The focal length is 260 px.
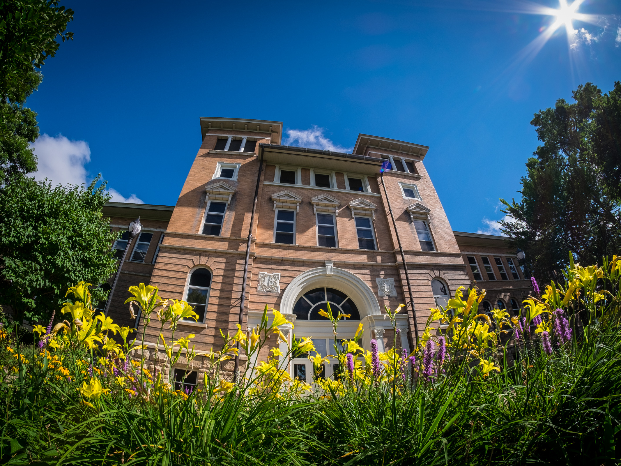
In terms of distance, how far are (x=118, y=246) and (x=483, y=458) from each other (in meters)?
20.1

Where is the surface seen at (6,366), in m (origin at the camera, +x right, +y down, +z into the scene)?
(-4.62, 2.03, 4.02)

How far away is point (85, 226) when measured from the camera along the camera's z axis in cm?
1147

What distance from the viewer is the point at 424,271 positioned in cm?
1306

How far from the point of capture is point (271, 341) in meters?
10.2

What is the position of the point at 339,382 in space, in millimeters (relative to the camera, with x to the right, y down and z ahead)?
(276, 1424, 2518)

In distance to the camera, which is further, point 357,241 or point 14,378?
point 357,241

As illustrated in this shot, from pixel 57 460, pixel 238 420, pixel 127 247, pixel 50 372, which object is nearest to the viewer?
pixel 57 460

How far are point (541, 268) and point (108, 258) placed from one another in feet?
75.4

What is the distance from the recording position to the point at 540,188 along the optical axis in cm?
1564

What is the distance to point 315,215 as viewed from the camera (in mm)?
14101

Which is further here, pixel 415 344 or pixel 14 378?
pixel 415 344

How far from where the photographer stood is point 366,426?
149cm

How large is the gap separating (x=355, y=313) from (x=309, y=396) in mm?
11078

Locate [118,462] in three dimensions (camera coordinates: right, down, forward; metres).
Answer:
(-0.84, 1.00, 1.15)

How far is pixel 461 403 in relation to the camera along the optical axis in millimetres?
1356

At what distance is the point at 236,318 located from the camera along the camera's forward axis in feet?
34.6

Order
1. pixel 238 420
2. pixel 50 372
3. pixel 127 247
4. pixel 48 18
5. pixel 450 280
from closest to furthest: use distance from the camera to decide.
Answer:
pixel 238 420, pixel 50 372, pixel 48 18, pixel 127 247, pixel 450 280

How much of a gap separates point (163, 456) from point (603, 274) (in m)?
2.76

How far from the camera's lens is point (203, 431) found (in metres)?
1.25

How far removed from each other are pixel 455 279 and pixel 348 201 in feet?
22.2

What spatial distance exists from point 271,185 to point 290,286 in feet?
20.0

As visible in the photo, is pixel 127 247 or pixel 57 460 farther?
pixel 127 247
